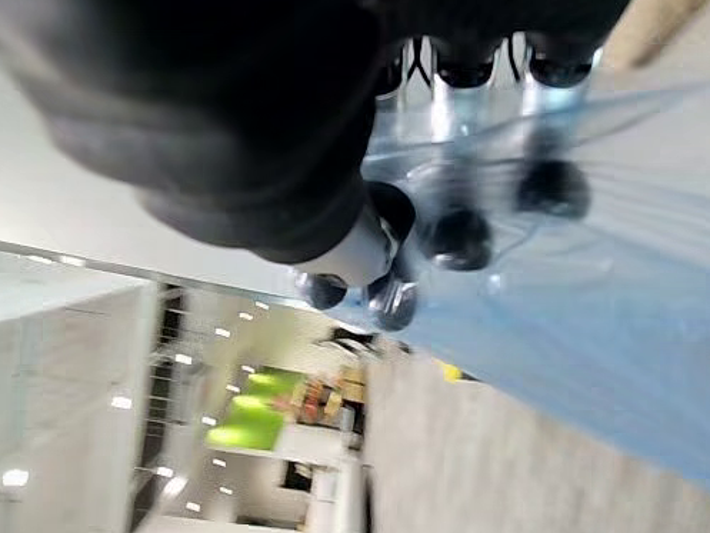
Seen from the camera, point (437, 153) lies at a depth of 5 inches.
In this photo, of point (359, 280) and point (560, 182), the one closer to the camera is point (359, 280).
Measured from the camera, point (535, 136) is 6 inches away.
